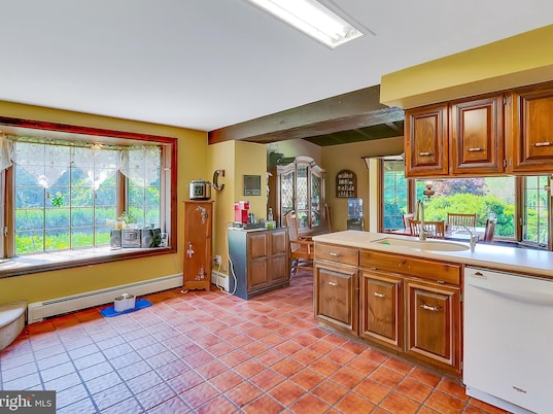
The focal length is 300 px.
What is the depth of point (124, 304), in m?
3.397
